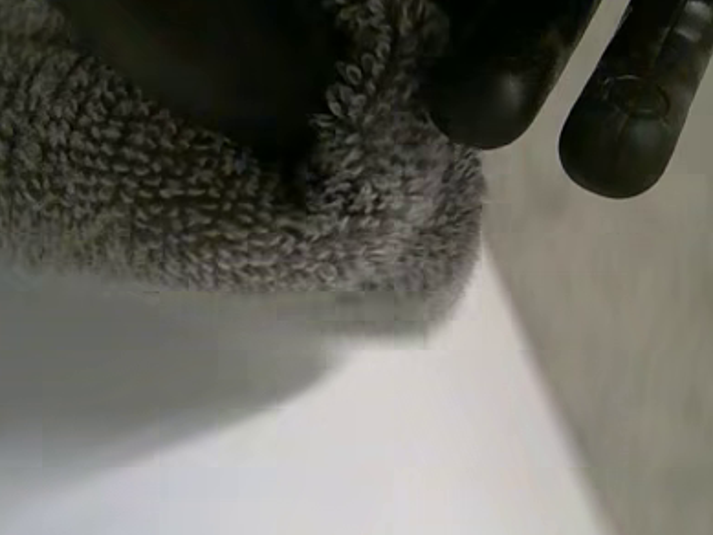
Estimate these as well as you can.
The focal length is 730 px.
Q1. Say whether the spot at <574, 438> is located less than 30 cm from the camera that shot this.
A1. No

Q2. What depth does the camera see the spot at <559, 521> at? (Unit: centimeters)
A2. 55

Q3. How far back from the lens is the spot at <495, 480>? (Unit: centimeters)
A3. 48

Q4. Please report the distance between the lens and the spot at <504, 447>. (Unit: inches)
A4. 20

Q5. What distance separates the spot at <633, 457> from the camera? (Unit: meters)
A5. 0.60

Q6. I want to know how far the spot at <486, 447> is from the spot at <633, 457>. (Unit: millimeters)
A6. 186

